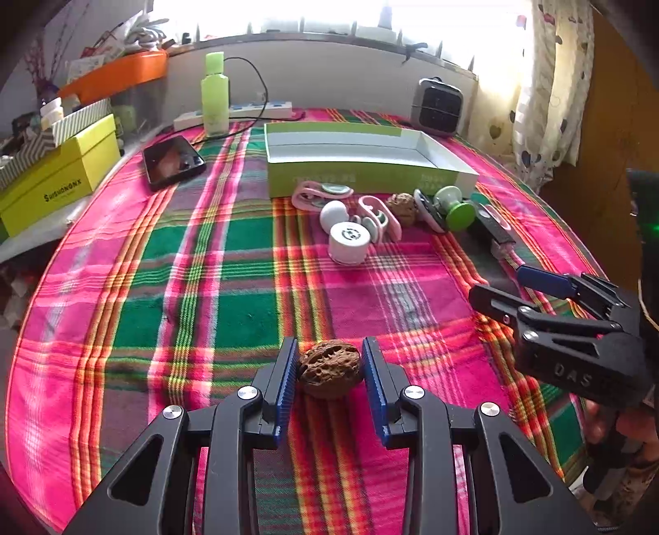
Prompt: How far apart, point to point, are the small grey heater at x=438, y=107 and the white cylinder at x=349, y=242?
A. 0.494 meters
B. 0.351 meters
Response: A

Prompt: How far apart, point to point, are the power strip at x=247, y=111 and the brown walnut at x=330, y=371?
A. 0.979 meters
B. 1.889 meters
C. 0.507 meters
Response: C

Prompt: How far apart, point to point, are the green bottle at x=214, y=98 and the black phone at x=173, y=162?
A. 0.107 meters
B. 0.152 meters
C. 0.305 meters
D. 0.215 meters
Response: B

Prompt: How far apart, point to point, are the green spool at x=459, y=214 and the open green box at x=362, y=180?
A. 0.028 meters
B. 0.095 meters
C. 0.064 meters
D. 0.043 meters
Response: B

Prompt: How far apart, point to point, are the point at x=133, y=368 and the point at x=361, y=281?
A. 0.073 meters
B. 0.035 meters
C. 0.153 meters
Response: C

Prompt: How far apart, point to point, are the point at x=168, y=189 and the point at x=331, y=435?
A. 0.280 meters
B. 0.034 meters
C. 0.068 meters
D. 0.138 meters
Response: A

